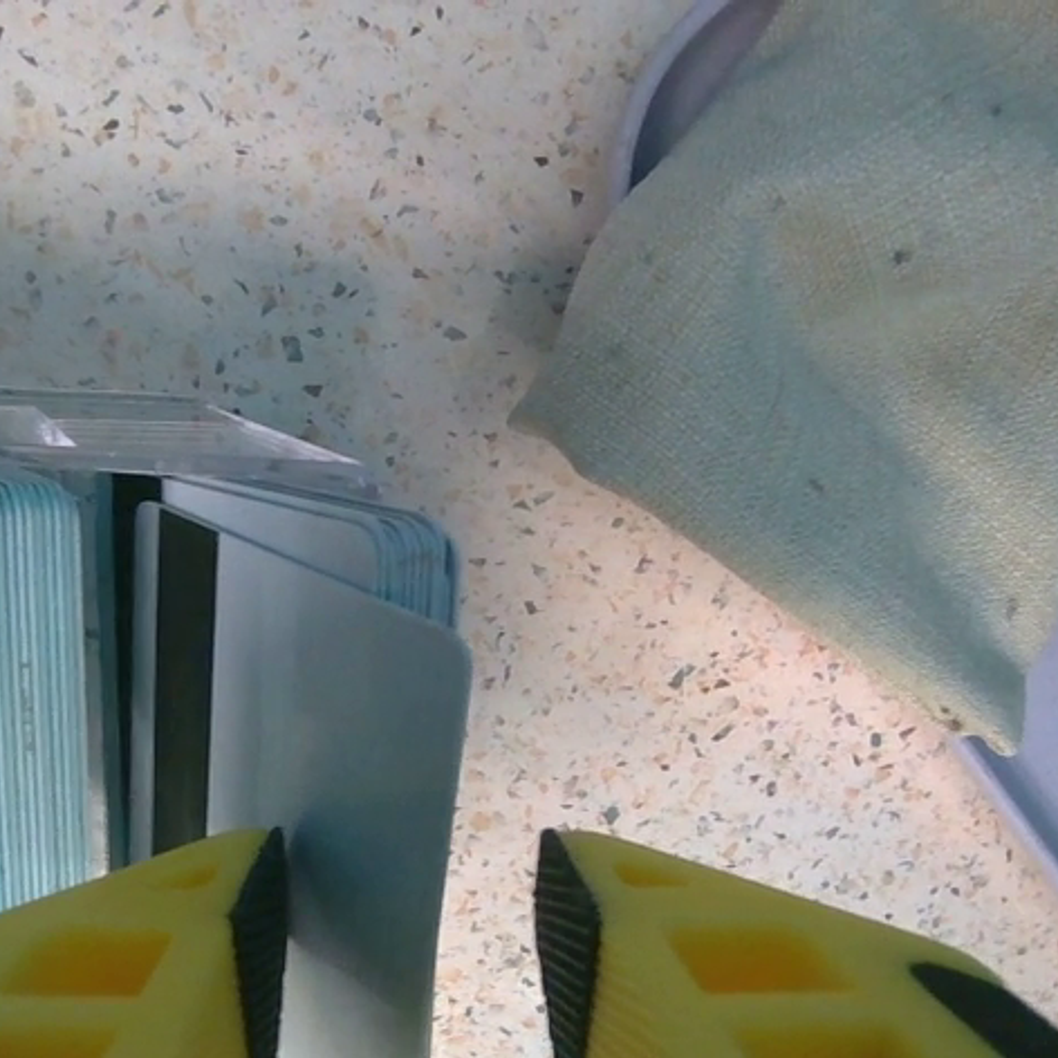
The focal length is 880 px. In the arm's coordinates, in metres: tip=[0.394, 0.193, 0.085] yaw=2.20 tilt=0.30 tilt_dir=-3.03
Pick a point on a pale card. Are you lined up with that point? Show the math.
Pale card: pixel (339, 718)
Spot straight below the gripper: (413, 873)
Offset right in the picture ≈ -0.007 m
Offset up in the picture ≈ 0.020 m
Picture right, in the arm's axes = (cos(yaw), sin(yaw)) = (cos(2.20), sin(2.20)) = (-0.589, 0.808)
Picture up, in the arm's axes = (-sin(yaw), cos(yaw)) = (-0.808, -0.589)
Move = offset right × picture right + offset up × picture up = -0.007 × (-0.589, 0.808) + 0.020 × (-0.808, -0.589) = (-0.012, -0.017) m
Goal = tip + move = (0.394, 0.193) + (-0.012, -0.017) = (0.382, 0.176) m
Distance to move = √((-0.012)² + (-0.017)²) = 0.021 m
Lined up (within 0.02 m)? 0.021 ≥ 0.02, so no
